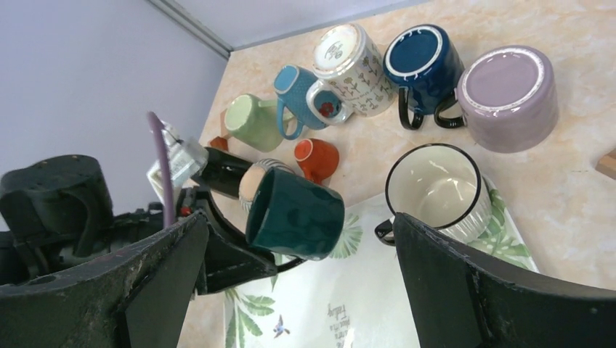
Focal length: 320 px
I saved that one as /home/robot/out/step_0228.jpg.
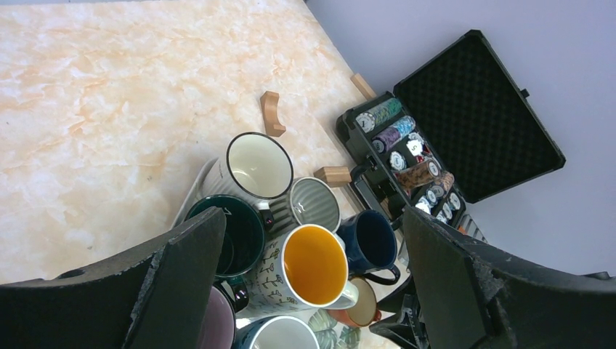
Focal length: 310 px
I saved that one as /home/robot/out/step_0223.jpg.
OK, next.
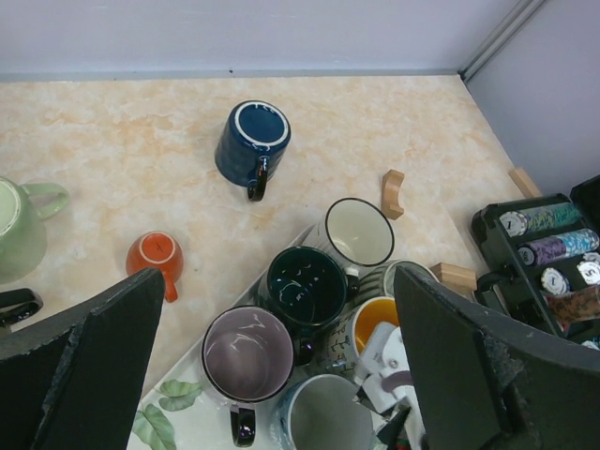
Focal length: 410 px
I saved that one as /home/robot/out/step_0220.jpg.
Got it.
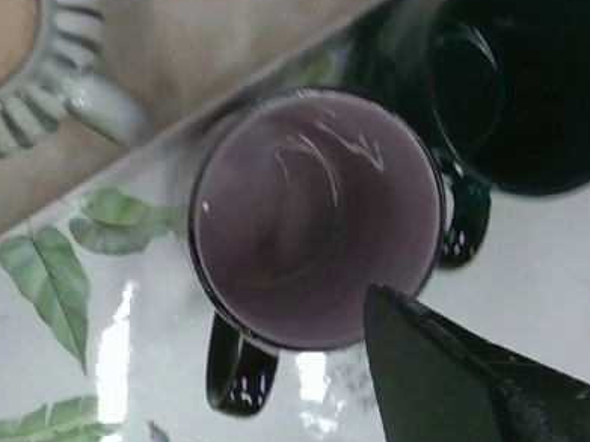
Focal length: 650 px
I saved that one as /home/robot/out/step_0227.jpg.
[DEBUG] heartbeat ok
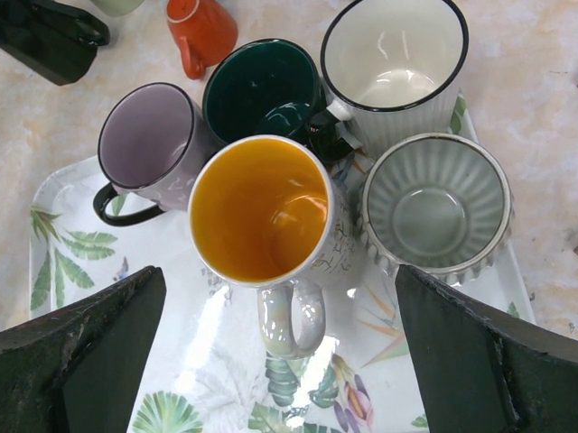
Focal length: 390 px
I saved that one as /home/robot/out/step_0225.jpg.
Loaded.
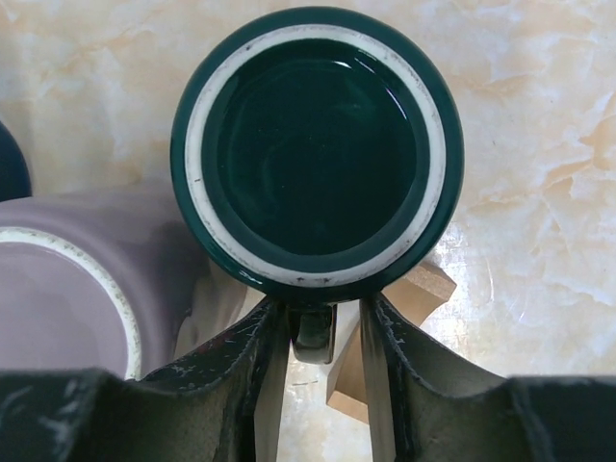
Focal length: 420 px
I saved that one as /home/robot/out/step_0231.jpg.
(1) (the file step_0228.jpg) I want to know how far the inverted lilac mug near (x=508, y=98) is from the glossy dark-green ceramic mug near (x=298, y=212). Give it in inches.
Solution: Around 9.1 inches.
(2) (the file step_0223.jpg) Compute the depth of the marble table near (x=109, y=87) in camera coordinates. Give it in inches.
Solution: Around 16.0 inches.
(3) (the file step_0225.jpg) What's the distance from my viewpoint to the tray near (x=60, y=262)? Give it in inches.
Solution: Around 16.4 inches.
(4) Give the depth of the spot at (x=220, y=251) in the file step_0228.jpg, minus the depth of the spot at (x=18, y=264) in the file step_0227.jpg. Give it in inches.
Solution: 1.7 inches.
